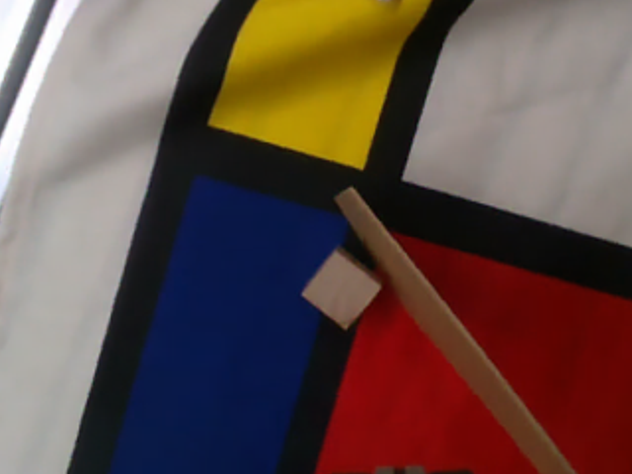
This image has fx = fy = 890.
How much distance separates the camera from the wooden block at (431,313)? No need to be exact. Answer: 415 millimeters
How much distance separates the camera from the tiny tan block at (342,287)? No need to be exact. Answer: 438 millimeters
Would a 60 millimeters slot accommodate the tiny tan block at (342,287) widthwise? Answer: Yes
